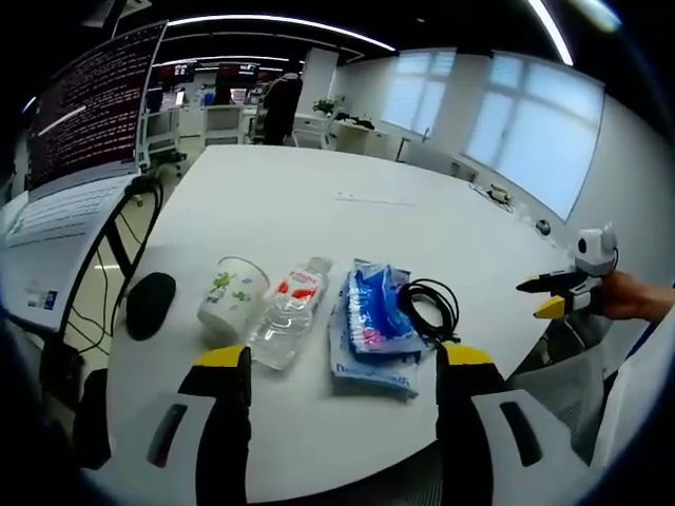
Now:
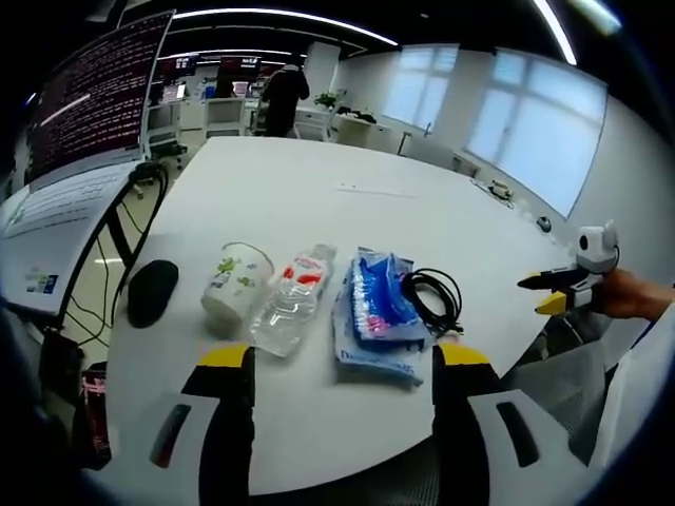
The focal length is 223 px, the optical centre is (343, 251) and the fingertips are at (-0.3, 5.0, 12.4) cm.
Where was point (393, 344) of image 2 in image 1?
[389, 356]
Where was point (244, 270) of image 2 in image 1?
[239, 285]
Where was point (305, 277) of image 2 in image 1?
[299, 292]
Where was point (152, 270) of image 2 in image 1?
[150, 283]
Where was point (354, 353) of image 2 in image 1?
[350, 366]
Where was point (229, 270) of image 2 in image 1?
[224, 285]
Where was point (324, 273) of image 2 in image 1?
[319, 287]
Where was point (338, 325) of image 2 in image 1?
[333, 338]
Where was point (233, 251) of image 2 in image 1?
[228, 266]
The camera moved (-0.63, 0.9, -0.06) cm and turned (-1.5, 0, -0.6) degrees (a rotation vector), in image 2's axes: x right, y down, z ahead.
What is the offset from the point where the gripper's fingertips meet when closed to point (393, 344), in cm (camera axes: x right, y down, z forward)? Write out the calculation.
Match in image 1: (389, 356)
Lens distortion: small
Corrected for the turn = (389, 356) rotated by (1.5, 0, 0.6) degrees = (387, 349)
Disparity in x = 387 - 393 = -6 px, too small to triangulate
Estimated depth ~ 24.8 cm
Right of the camera ~ 6.0 cm
Down from the camera ~ 11.2 cm
Offset = (right, down, depth) - fingertips = (6.0, 11.2, 24.8) - (-0.3, 5.0, 12.4) = (6.3, 6.2, 12.4) cm
Would closing now pinch that exact spot? no
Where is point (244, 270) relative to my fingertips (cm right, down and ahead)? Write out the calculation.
Match in image 1: (239, 285)
Lens distortion: small
Corrected for the turn = (239, 285) rotated by (1.5, 0, 0.6) degrees = (239, 278)
Disparity in y = 278 - 270 = 8 px, too small to triangulate
Estimated depth ~ 22.2 cm
Right of the camera ~ -10.7 cm
Down from the camera ~ 2.1 cm
Offset = (right, down, depth) - fingertips = (-10.7, 2.1, 22.2) - (-0.3, 5.0, 12.4) = (-10.4, -2.9, 9.8) cm
Would closing now pinch that exact spot? no
